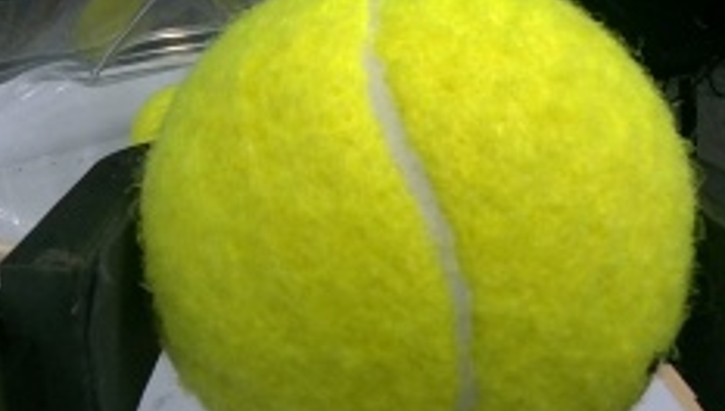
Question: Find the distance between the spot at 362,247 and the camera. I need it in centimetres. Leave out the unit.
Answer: 6.2

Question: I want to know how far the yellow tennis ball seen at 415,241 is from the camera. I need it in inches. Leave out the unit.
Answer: 2.4

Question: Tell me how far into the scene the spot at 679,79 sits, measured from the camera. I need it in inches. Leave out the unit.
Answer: 64.0

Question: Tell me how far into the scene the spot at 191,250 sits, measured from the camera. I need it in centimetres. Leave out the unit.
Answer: 7.0

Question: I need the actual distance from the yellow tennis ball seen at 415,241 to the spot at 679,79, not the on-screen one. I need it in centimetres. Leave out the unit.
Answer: 176.5

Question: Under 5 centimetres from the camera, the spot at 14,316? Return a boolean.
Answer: False

